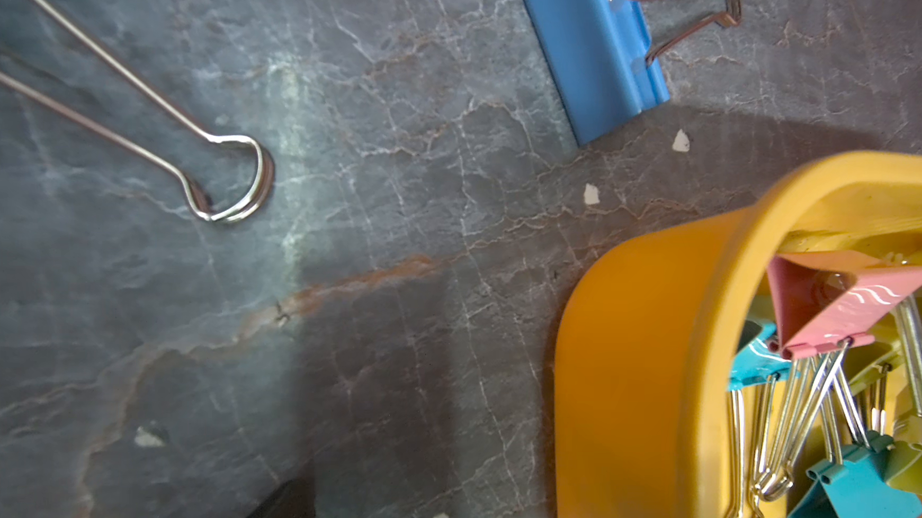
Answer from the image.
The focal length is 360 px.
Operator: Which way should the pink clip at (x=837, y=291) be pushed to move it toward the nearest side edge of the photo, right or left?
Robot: Right
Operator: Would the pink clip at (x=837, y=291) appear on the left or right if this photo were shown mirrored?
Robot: Left
